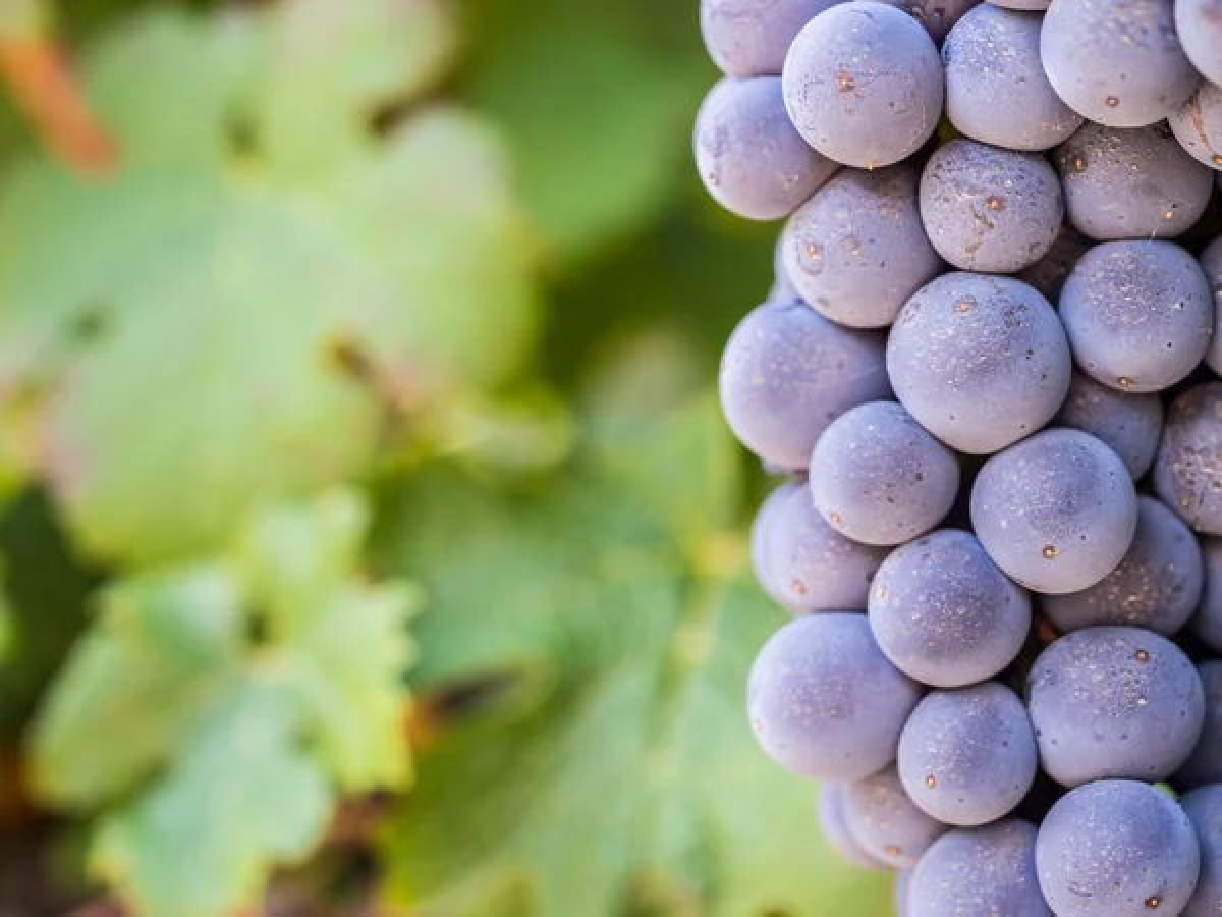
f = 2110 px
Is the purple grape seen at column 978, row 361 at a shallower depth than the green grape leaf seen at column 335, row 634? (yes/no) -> Yes.
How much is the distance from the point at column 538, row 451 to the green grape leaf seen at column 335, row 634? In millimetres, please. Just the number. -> 43
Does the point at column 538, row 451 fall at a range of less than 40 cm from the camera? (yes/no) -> Yes.
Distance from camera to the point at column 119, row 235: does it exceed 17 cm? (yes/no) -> Yes.
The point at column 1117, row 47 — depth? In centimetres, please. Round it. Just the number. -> 15
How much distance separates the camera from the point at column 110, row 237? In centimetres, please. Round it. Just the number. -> 30
